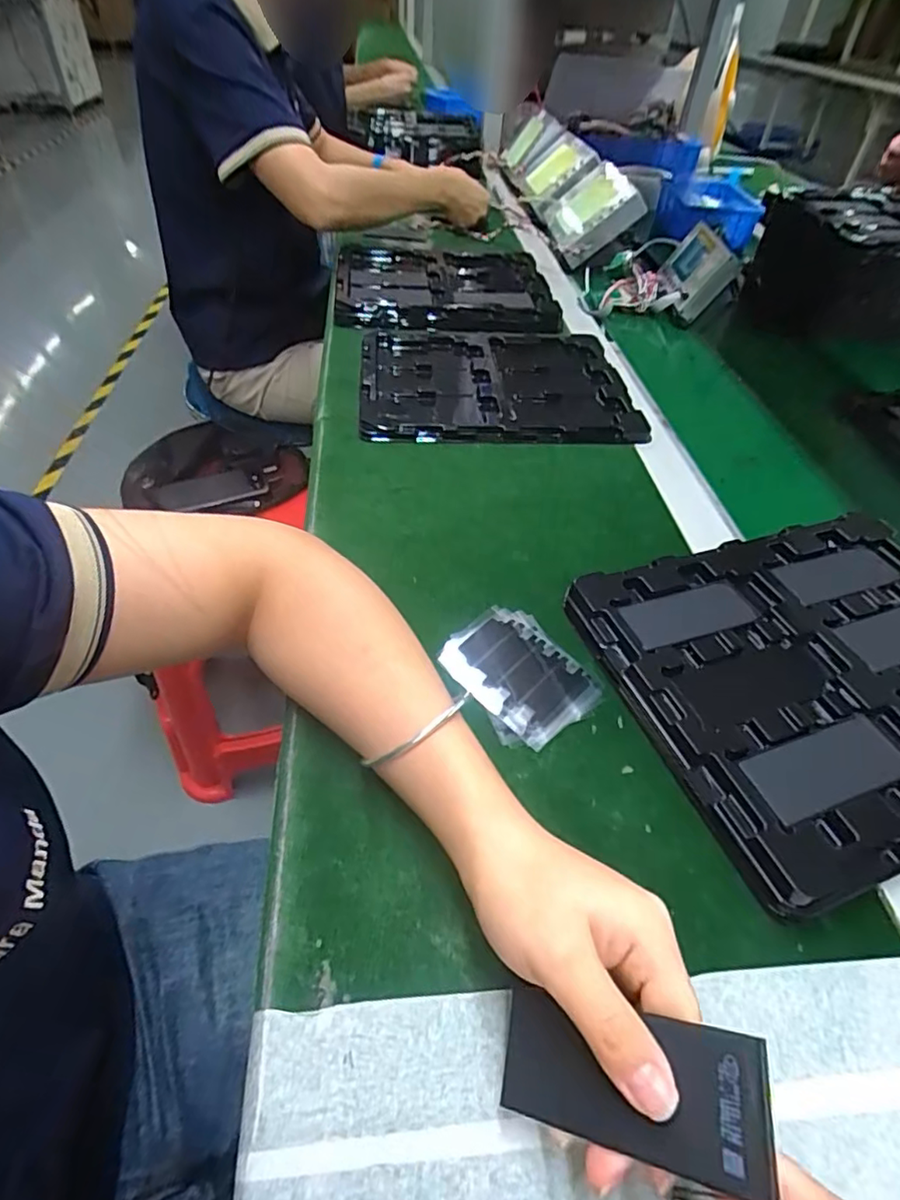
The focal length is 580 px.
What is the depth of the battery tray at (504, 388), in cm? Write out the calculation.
Opposite edges: (358, 411), (643, 414)
Actual size: about 30.4 cm
Apparent size = sqrt((643 - 358)^2 + (414 - 411)^2) = 285 px
Distance from the camera = focal length * actual size / apparent size = 580 * 30.4 / 285 = 61.9 cm
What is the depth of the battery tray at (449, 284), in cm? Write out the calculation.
Opposite edges: (333, 292), (557, 303)
Actual size: about 31.0 cm
Apparent size = sqrt((557 - 333)^2 + (303 - 292)^2) = 224 px
Distance from the camera = focal length * actual size / apparent size = 580 * 31.0 / 224 = 80.3 cm
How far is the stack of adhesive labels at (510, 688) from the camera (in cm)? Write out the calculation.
Opposite edges: (477, 619), (565, 729)
Actual size: about 9.0 cm
Apparent size = sqrt((565 - 477)^2 + (729 - 619)^2) = 141 px
Distance from the camera = focal length * actual size / apparent size = 580 * 9.0 / 141 = 37.0 cm
